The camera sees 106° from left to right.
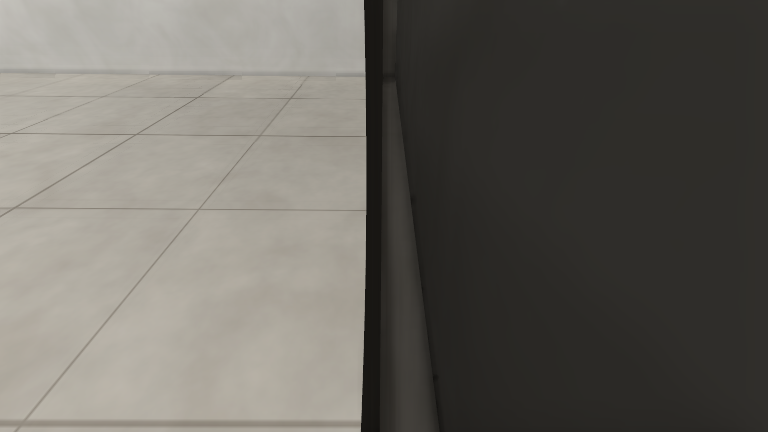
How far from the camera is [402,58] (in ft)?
4.891

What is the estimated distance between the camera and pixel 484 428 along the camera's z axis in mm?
279

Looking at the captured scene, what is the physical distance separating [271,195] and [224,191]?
0.176 m

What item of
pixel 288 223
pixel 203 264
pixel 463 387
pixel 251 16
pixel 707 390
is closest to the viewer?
pixel 707 390

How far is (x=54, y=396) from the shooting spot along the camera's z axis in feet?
1.726

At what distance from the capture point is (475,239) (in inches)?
12.21

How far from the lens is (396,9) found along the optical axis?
2.109 meters

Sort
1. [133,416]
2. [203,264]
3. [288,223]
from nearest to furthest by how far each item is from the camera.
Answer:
[133,416] → [203,264] → [288,223]

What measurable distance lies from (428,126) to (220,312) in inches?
24.44

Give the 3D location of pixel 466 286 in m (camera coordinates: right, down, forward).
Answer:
(0.096, 0.082, 0.342)

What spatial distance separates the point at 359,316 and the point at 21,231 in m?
1.056

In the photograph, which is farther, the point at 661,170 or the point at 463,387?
the point at 463,387

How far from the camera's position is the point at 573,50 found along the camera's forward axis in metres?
0.153

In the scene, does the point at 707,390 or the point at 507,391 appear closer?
the point at 707,390

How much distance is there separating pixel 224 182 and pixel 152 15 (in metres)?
1.999

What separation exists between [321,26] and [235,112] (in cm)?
101.5

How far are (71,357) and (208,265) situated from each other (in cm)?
28.9

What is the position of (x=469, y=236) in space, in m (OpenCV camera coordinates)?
(0.096, 0.023, 0.331)

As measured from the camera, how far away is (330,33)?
219.9 cm

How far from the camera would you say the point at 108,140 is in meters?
1.377

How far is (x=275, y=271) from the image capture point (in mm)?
760

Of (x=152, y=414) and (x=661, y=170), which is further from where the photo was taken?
(x=152, y=414)

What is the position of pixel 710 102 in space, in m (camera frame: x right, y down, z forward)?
(0.099, -0.034, 0.089)
